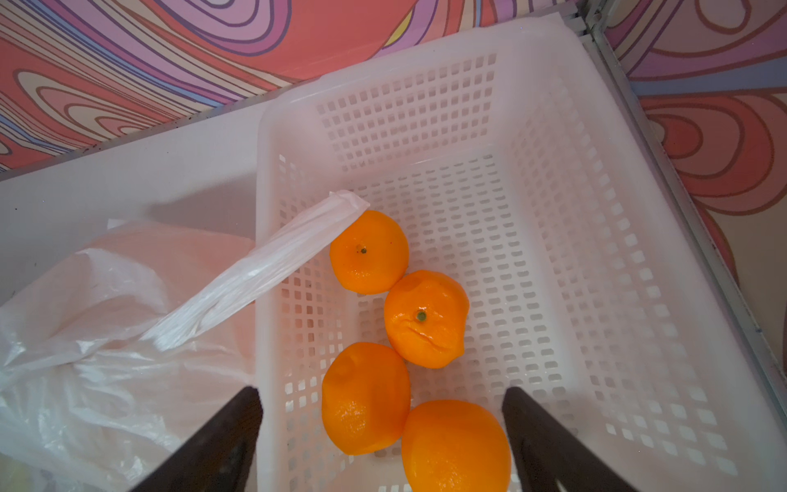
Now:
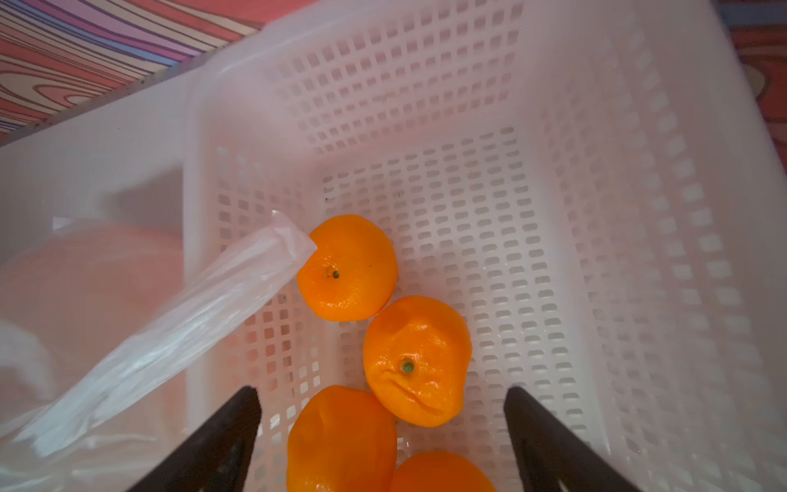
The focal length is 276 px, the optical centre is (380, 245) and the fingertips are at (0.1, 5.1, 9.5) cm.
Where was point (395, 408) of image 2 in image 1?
[410, 352]
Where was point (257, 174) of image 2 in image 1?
[302, 178]
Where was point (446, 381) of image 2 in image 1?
[451, 325]
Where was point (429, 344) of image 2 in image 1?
[437, 297]
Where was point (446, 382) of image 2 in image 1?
[451, 325]
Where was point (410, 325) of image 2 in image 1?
[422, 285]
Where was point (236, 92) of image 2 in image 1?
[296, 119]
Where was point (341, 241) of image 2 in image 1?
[368, 225]
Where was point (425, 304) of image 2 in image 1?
[432, 273]
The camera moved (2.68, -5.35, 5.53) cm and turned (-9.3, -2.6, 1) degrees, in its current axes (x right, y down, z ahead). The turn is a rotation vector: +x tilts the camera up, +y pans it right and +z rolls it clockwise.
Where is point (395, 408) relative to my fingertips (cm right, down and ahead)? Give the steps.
In image 1: (410, 352)
Lens distortion: small
Corrected for the turn = (410, 352) rotated by (9.3, 2.6, -1) degrees = (422, 303)
Disparity in y = 303 - 408 = -105 px
Pixels from centre = 303 - 245 = 58 px
Depth = (focal length * move down - pixels from centre * move ahead) / disparity = (276 * (-5.35) - 58 * 5.53) / (-105) = (-1476.6 - 320.74) / (-105) = -1797.34 / (-105) = 17.1 cm
Right of the camera ~ 0.9 cm
Down from the camera ~ 9.4 cm
Offset = (right, down, depth) - fingertips = (0.9, 9.4, 17.1) - (0.1, 5.1, 9.5) = (0.8, 4.3, 7.6) cm
Would the fingertips close on that exact spot? no
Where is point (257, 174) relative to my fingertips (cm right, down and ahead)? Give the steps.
In image 1: (302, 178)
Lens distortion: small
Corrected for the turn = (302, 178) rotated by (9.3, 2.6, -1) degrees = (310, 131)
Disparity in x = 310 - 257 = 53 px
Pixels from centre = 310 - 380 = -70 px
Depth = (focal length * move right - pixels from centre * move ahead) / disparity = (276 * 2.68 - (-70) * 5.53) / 53 = (739.68 - (-387.1)) / 53 = 1126.78 / 53 = 21.3 cm
Right of the camera ~ -9.5 cm
Down from the camera ~ -5.2 cm
Offset = (right, down, depth) - fingertips = (-9.5, -5.2, 21.3) - (0.1, 5.1, 9.5) = (-9.6, -10.3, 11.8) cm
Would the fingertips close on that exact spot? no
